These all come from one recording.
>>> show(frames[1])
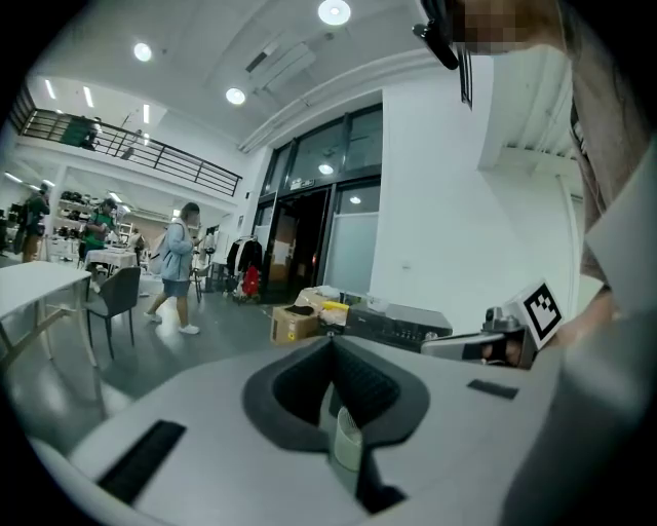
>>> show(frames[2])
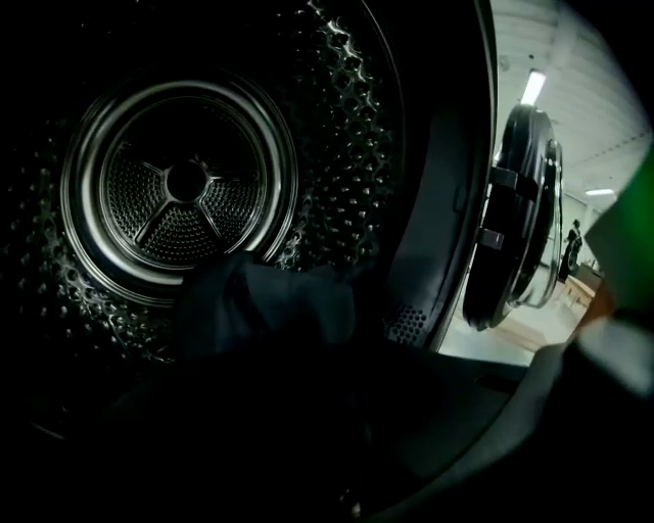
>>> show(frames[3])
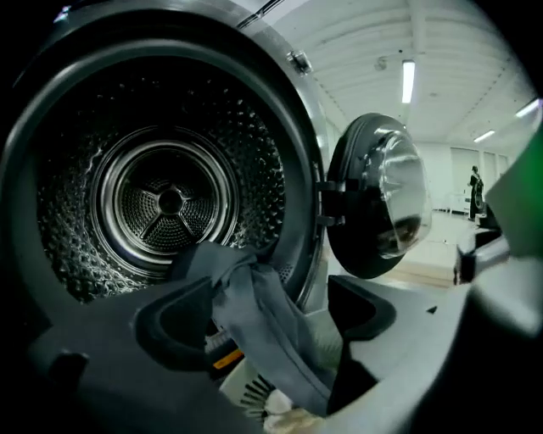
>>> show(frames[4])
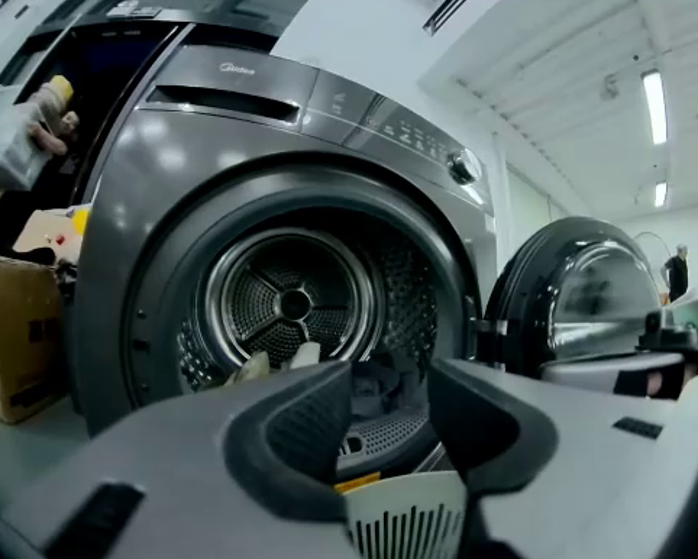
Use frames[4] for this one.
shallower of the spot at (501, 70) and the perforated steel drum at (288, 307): The perforated steel drum at (288, 307).
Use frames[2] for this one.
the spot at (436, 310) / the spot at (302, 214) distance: 0.40 meters.
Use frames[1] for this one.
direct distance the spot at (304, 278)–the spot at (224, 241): 2.90 meters.
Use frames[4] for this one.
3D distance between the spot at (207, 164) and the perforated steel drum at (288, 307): 0.53 meters.
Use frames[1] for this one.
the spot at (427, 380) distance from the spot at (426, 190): 1.99 meters.
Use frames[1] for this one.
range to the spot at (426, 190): 1.48 meters.
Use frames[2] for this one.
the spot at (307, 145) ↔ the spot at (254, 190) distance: 0.19 meters.
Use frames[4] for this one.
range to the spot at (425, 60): 1.27 meters.
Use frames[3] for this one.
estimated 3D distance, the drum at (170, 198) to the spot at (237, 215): 0.30 meters.
